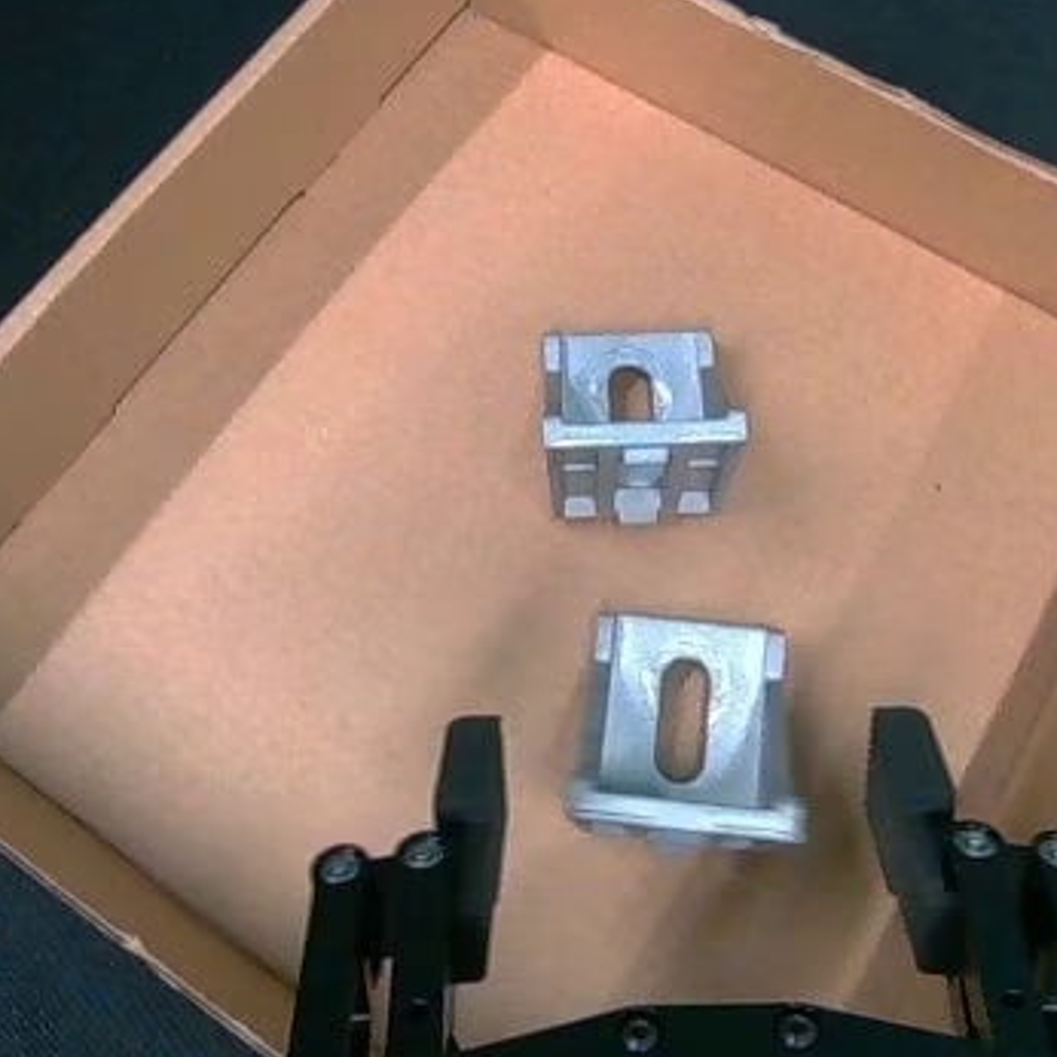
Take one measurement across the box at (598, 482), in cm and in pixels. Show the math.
True size ~ 20.3 cm
Edges: (200, 1000), (898, 92)
Size in pixels = sqrt((898 - 200)**2 + (1000 - 92)**2) = 1145 px
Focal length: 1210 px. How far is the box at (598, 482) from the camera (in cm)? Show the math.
Depth = focal length * true size / size in pixels = 1210 * 20.3 / 1145 = 21.5 cm
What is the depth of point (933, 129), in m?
0.242
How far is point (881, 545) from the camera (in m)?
0.241
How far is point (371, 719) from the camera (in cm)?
22.5
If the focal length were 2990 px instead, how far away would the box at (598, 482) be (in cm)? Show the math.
Depth = focal length * true size / size in pixels = 2990 * 20.3 / 1145 = 53.0 cm
